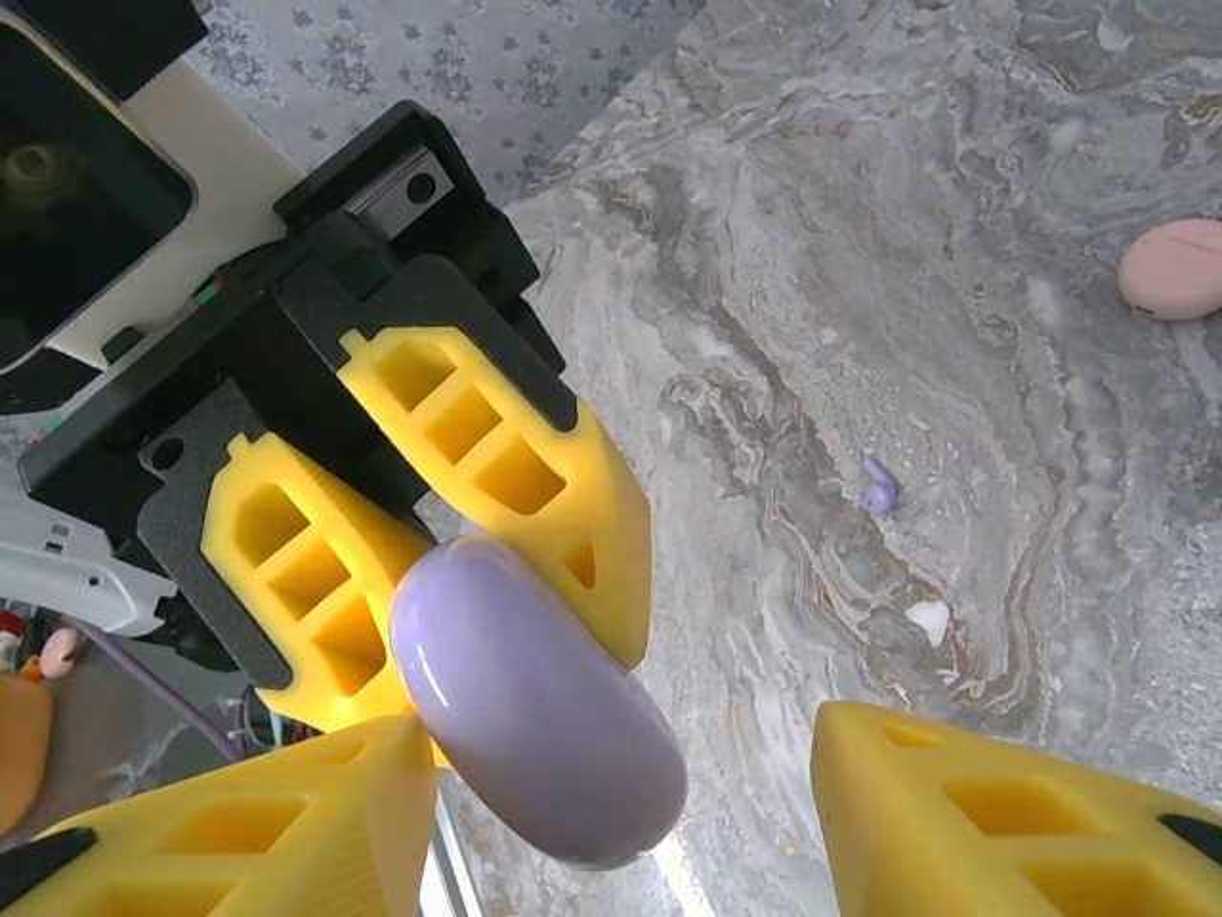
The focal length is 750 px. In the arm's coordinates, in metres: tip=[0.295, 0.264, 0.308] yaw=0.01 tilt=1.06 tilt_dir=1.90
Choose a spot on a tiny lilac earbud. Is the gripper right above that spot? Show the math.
Tiny lilac earbud: at (879, 484)
Going straight down, the gripper lands at: (621, 741)
Gap right in the picture: about 0.002 m
Gap up in the picture: about 0.168 m
Picture right, in the arm's axes = (cos(yaw), sin(yaw)) = (cos(0.01), sin(0.01)) = (1.000, 0.010)
Picture up, in the arm's axes = (-sin(yaw), cos(yaw)) = (-0.010, 1.000)
Move = gap right * picture right + gap up * picture up = 0.002 * (1.000, 0.010) + 0.168 * (-0.010, 1.000) = (0.000, 0.168) m
Goal = tip + move = (0.295, 0.264) + (0.000, 0.168) = (0.295, 0.432) m
Length of the move = sqrt(0.000^2 + 0.168^2) = 0.168 m
Lined up (within 0.02 m)? 0.168 >= 0.02, so no
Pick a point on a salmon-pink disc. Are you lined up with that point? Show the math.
Salmon-pink disc: at (1175, 266)
Going straight down, the gripper lands at: (621, 741)
Gap right in the picture: about 0.153 m
Gap up in the picture: about 0.231 m
Picture right, in the arm's axes = (cos(yaw), sin(yaw)) = (cos(0.01), sin(0.01)) = (1.000, 0.010)
Picture up, in the arm's axes = (-sin(yaw), cos(yaw)) = (-0.010, 1.000)
Move = gap right * picture right + gap up * picture up = 0.153 * (1.000, 0.010) + 0.231 * (-0.010, 1.000) = (0.151, 0.233) m
Goal = tip + move = (0.295, 0.264) + (0.151, 0.233) = (0.446, 0.497) m
Length of the move = sqrt(0.151^2 + 0.233^2) = 0.278 m
Lined up (within 0.02 m)? 0.278 >= 0.02, so no
